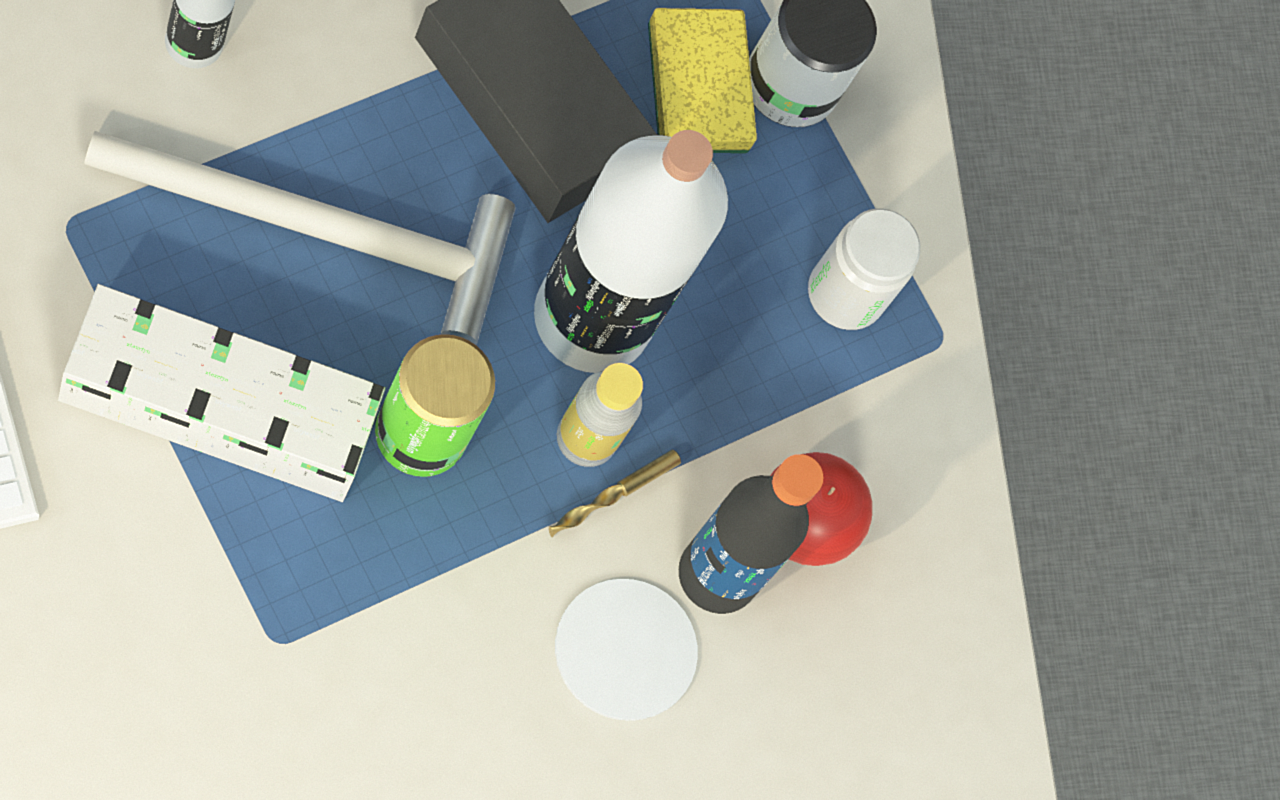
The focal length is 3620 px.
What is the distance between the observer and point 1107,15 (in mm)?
3600

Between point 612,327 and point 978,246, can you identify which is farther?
point 978,246

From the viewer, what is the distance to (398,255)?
259.1cm

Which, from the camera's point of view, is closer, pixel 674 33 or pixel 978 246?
pixel 674 33

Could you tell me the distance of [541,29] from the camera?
2633 millimetres

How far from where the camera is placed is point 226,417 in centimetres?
248.2

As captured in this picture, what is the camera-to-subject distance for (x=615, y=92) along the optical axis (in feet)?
8.625

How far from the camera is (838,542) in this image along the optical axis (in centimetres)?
254.8

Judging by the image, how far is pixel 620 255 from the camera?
95.18 inches

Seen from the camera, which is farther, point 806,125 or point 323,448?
point 806,125

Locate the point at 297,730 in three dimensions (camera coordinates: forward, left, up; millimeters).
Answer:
(2484, 235, -227)

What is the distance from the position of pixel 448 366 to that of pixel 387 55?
31.0cm

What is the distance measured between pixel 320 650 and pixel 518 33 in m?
0.474

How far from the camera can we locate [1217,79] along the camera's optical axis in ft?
11.822

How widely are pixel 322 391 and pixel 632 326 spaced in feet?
0.722

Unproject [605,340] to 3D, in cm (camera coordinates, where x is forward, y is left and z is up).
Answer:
(255.1, 2.4, 4.2)

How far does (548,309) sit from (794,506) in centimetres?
28.5
